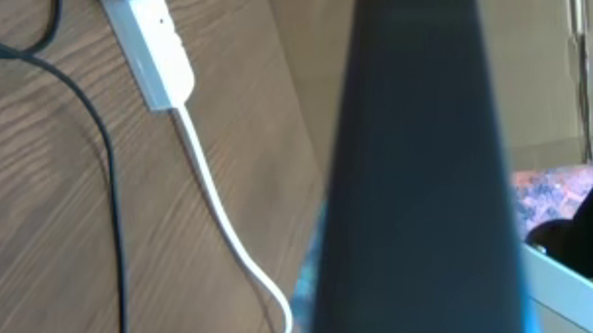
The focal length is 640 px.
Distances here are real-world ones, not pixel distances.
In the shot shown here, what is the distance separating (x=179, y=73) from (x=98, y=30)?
80 millimetres

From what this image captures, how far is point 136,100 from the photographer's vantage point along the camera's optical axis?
1.924 ft

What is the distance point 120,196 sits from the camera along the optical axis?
545mm

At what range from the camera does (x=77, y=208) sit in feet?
1.627

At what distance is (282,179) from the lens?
90.8cm

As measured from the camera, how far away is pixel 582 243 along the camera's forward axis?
253 mm

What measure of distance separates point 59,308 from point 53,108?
138mm

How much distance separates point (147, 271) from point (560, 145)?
2.231ft

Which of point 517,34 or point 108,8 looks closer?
point 108,8

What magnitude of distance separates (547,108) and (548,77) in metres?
0.052

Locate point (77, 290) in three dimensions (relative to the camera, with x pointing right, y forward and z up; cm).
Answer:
(-14.9, 48.3, -8.7)

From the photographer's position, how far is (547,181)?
995 mm

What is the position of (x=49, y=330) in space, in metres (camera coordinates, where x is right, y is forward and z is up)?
(-0.156, 0.452, -0.106)

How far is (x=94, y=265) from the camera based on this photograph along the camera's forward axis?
505 mm

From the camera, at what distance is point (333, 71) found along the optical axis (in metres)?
0.988

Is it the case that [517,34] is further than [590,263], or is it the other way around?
[517,34]

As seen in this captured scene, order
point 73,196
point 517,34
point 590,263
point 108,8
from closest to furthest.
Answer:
point 590,263, point 73,196, point 108,8, point 517,34

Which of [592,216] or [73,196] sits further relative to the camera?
[73,196]

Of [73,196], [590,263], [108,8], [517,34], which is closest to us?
[590,263]

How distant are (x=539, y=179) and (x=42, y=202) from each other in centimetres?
77.6

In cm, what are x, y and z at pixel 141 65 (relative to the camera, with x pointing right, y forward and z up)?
(-12.8, 58.0, 8.7)

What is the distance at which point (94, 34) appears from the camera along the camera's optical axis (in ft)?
1.791

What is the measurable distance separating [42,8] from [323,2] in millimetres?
514
